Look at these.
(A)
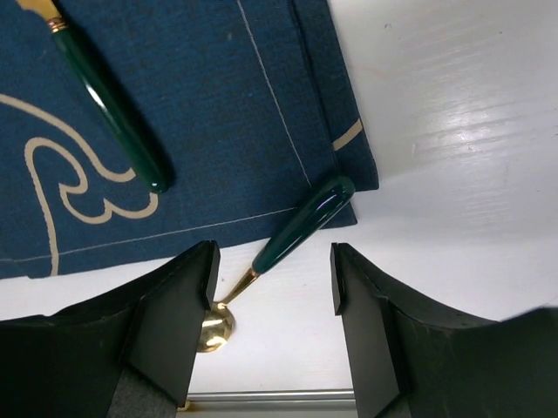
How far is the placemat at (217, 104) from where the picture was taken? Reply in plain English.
In this image, the depth of the placemat at (217, 104) is roughly 15.3 cm.
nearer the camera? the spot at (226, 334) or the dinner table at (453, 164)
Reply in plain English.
Of the spot at (226, 334) and the dinner table at (453, 164), nearest the camera position is the dinner table at (453, 164).
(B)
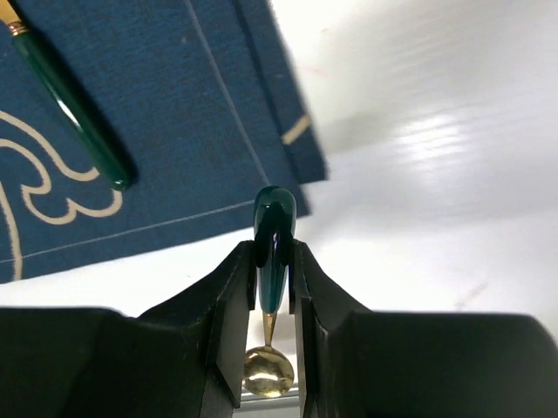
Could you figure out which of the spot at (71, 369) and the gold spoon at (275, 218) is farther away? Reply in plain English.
From the camera's viewpoint, the farther of the spot at (71, 369) and the gold spoon at (275, 218) is the gold spoon at (275, 218).
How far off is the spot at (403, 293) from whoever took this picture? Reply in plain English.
The spot at (403, 293) lies at roughly 22.4 cm from the camera.
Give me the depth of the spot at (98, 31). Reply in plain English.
The spot at (98, 31) has a depth from the camera of 14.9 cm.
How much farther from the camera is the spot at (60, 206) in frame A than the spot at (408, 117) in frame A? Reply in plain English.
The distance from the camera to the spot at (60, 206) in frame A exceeds that to the spot at (408, 117) in frame A by 5.9 cm.
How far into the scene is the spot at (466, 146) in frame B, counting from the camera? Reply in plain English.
The spot at (466, 146) in frame B appears at a camera distance of 16.7 cm.
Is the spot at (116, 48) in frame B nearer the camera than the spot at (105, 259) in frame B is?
Yes.
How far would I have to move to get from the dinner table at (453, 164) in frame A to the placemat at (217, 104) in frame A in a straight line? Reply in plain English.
The segment joining the dinner table at (453, 164) in frame A and the placemat at (217, 104) in frame A has a length of 11.0 cm.
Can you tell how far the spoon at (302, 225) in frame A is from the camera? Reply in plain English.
The spoon at (302, 225) in frame A lies at roughly 17.2 cm from the camera.
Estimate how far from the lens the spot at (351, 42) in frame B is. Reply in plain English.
The spot at (351, 42) in frame B is at a depth of 14.6 cm.
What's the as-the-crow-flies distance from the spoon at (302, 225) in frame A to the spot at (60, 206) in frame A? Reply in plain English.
Taking depth into account, the spoon at (302, 225) in frame A and the spot at (60, 206) in frame A are 14.8 cm apart.
